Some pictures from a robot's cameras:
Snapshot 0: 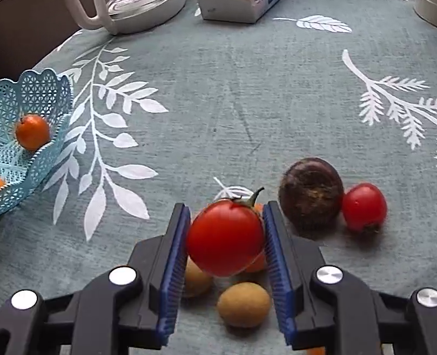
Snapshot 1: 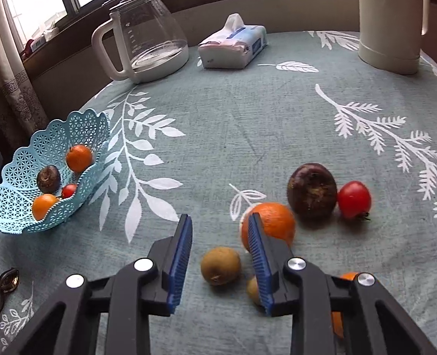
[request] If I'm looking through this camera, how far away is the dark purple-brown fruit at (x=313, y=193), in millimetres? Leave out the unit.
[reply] 163
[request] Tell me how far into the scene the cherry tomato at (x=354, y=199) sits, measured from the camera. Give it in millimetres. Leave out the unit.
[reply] 148
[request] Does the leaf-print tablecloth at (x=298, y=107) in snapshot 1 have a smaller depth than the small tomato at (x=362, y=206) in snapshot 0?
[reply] no
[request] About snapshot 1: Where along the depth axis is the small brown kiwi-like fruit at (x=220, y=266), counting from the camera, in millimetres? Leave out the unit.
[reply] 145
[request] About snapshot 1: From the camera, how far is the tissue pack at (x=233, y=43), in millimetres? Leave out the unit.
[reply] 352
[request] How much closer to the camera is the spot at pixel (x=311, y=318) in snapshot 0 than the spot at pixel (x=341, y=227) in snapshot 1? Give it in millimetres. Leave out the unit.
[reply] 88
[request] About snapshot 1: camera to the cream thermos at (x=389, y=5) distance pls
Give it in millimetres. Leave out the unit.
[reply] 205
